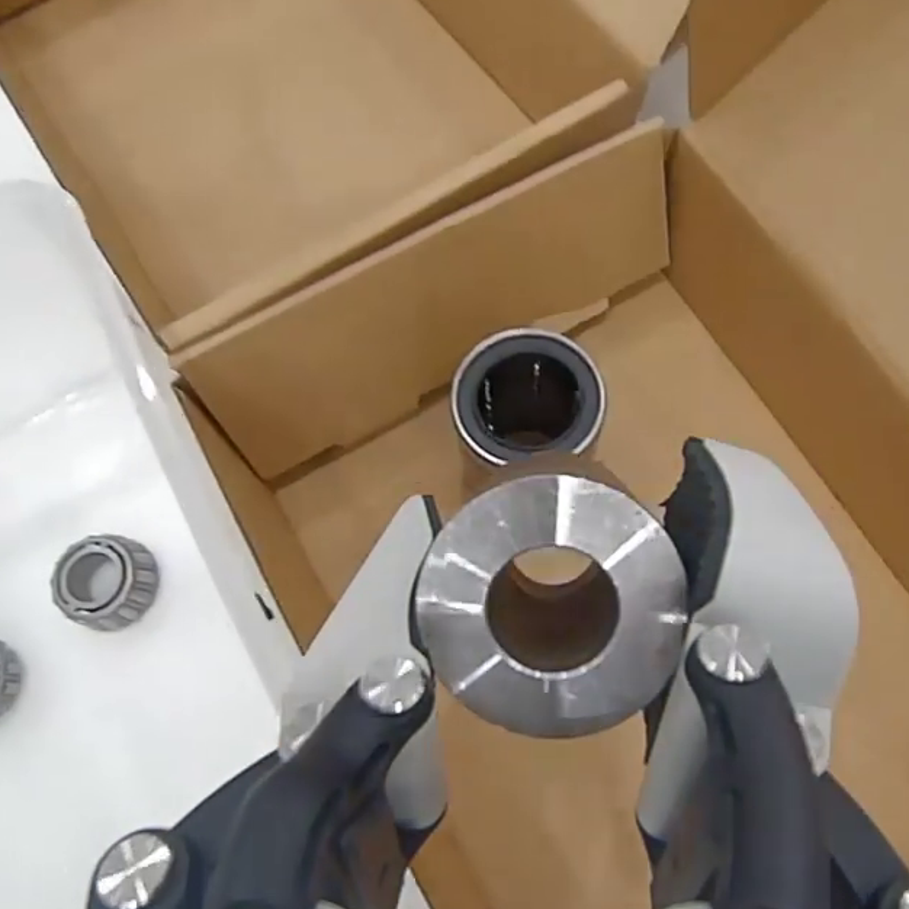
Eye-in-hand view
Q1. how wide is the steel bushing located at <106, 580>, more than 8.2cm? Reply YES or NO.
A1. NO.

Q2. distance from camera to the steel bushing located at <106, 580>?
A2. Roughly 277mm.

